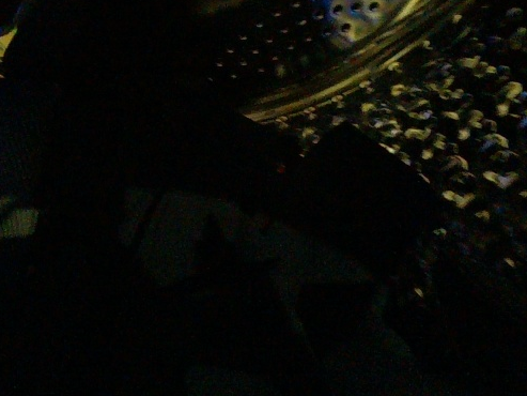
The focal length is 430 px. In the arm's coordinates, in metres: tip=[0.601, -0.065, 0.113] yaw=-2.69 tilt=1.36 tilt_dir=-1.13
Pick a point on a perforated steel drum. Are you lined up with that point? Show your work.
Perforated steel drum: pixel (474, 152)
Where the gripper would land if lowered vertically: below the image
Gap right in the image ≈ 0.186 m
Gap up in the image ≈ 0.184 m
Image right, in the arm's axes = (cos(yaw), sin(yaw)) = (cos(-2.69), sin(-2.69)) = (-0.900, -0.436)
Image up, in the arm's axes = (-sin(yaw), cos(yaw)) = (0.436, -0.900)
Move = gap right · image right + gap up · image up = 0.186 · (-0.900, -0.436) + 0.184 · (0.436, -0.900) = (-0.087, -0.247) m
Goal = tip + move = (0.601, -0.065) + (-0.087, -0.247) = (0.514, -0.312) m
Length of the move = √((-0.087)² + (-0.247)²) = 0.262 m
Lined up (within 0.02 m)? 0.262 ≥ 0.02, so no
